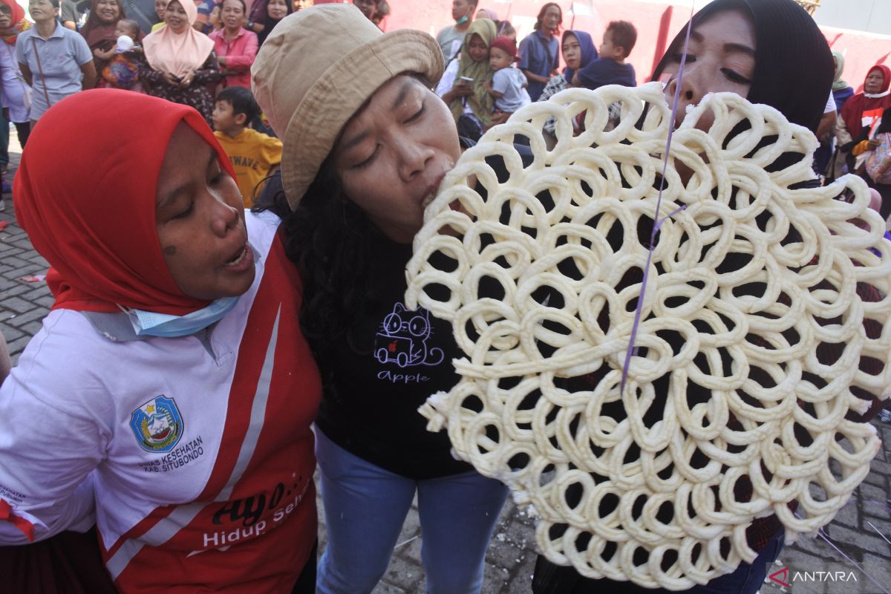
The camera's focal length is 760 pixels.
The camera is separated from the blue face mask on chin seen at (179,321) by 0.89 metres.
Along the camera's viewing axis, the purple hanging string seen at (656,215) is 0.80 metres out.
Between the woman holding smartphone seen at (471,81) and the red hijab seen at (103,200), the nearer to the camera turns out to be the red hijab.
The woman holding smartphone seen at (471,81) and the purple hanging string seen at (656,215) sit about 2.76 metres from each other.
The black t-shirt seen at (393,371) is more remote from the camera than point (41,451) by 0.23 metres.
